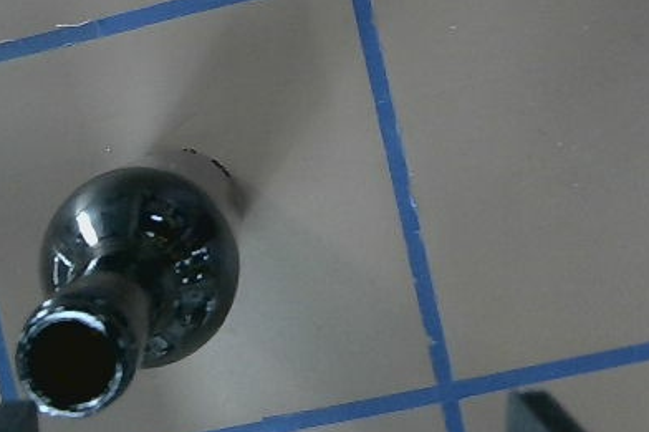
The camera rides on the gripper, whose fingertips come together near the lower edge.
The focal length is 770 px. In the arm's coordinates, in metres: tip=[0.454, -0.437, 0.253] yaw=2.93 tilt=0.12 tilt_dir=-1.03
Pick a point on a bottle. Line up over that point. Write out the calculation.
Bottle: at (138, 249)
Where the gripper would land: (273, 231)
Offset right in the picture ≈ -0.043 m
Offset up in the picture ≈ 0.019 m (measured in the arm's xy plane; from this camera angle, the point appears below the landing spot)
Picture right, in the arm's axes = (cos(yaw), sin(yaw)) = (cos(2.93), sin(2.93)) = (-0.978, 0.210)
Picture up, in the arm's axes = (-sin(yaw), cos(yaw)) = (-0.210, -0.978)
Move = offset right * picture right + offset up * picture up = -0.043 * (-0.978, 0.210) + 0.019 * (-0.210, -0.978) = (0.038, -0.028) m
Target = tip + move = (0.454, -0.437) + (0.038, -0.028) = (0.492, -0.465) m
Distance to move = sqrt(0.038^2 + (-0.028)^2) = 0.047 m
Lined up to begin with (within 0.02 m)? 0.047 >= 0.02, so no
